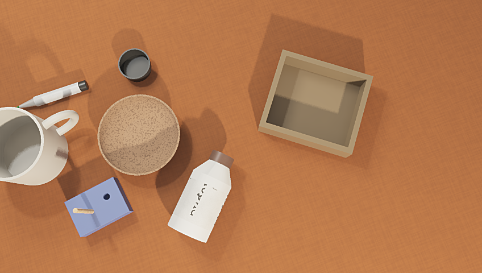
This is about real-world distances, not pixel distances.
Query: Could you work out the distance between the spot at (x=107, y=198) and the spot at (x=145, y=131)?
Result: around 3.9 inches
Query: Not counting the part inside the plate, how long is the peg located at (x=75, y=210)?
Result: around 2.4 inches
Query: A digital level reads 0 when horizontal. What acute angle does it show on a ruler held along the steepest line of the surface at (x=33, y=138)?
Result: around 0 degrees
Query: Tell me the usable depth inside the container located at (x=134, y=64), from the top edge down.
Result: around 0.7 inches
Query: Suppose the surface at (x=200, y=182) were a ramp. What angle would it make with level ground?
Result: around 19 degrees
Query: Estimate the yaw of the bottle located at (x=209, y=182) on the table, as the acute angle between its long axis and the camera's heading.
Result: around 24 degrees
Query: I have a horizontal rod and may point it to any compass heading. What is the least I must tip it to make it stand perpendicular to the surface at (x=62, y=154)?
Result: around 0 degrees
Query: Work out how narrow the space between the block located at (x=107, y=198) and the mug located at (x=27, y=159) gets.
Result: around 1.6 inches
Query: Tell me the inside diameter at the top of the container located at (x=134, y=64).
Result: around 1.5 inches
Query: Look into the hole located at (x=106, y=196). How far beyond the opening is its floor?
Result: around 0.6 inches
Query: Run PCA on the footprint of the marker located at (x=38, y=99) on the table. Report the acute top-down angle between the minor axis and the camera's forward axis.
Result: around 19 degrees
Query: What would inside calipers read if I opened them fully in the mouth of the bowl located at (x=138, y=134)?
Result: around 3.9 inches
